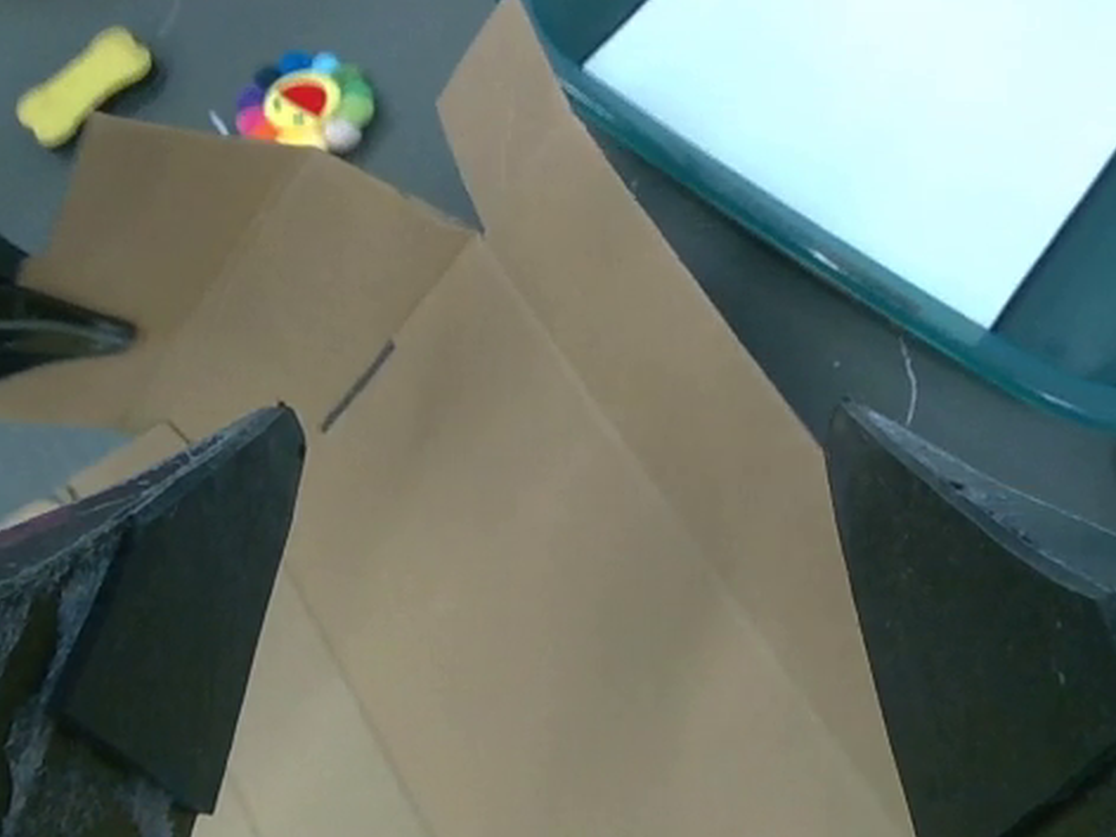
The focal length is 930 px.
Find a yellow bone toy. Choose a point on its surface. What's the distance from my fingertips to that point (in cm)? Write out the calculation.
Where the fingertips would meet: pixel (563, 429), depth ≈ 14.9 cm
Yellow bone toy: pixel (83, 83), depth ≈ 48.5 cm
Forward = object depth − fingertip depth = 48.5 − 14.9 = 33.6 cm
Right of the fingertips ≈ -26.2 cm
Down from the fingertips ≈ -13.6 cm
Straight-line distance = √(forward² + right² + down²) = √(33.6² + (-26.2)² + (-13.6)²) = 44.7 cm
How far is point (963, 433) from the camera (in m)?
0.397
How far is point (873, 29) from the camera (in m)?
0.428
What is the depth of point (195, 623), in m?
0.107
